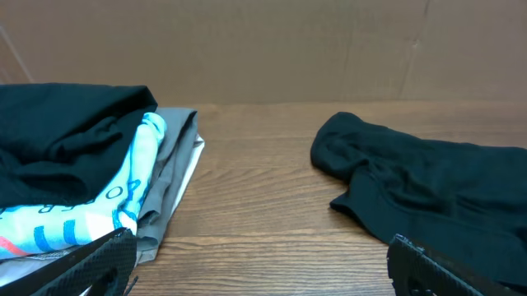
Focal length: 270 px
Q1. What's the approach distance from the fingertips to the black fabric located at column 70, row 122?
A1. 18.3 centimeters

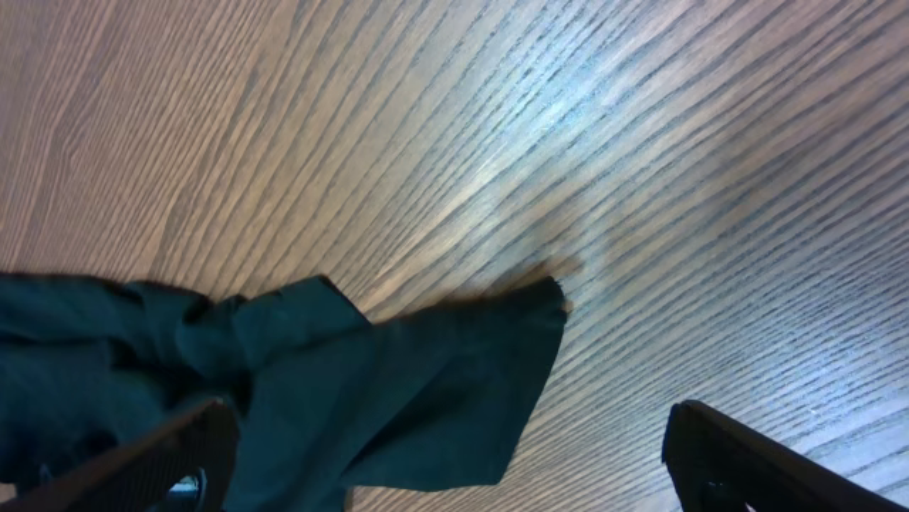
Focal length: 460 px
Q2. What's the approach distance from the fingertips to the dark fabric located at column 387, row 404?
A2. 10.5 centimeters

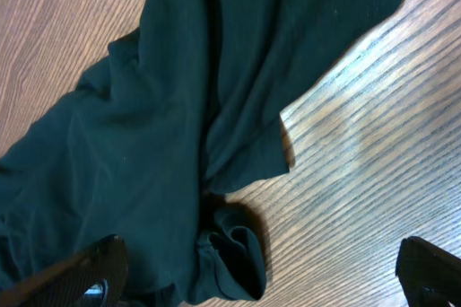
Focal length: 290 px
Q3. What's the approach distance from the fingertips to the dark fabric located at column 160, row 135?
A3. 14.3 centimeters

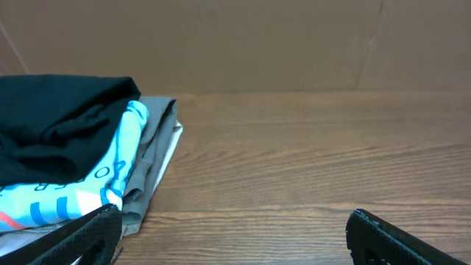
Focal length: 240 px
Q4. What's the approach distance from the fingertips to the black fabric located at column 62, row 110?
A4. 18.3 centimeters

